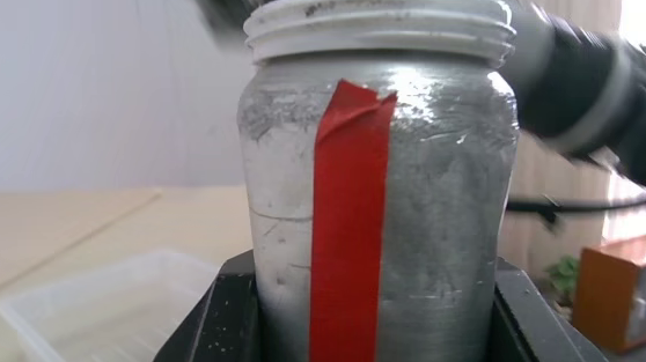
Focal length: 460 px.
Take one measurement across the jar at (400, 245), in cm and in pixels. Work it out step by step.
True size ≈ 3.6 cm
Endpoints: (253, 247), (495, 244)
Apparent size = sqrt((495 - 253)^2 + (247 - 244)^2) = 242 px
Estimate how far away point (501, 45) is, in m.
0.06
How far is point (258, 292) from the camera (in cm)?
7.3
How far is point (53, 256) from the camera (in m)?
0.43
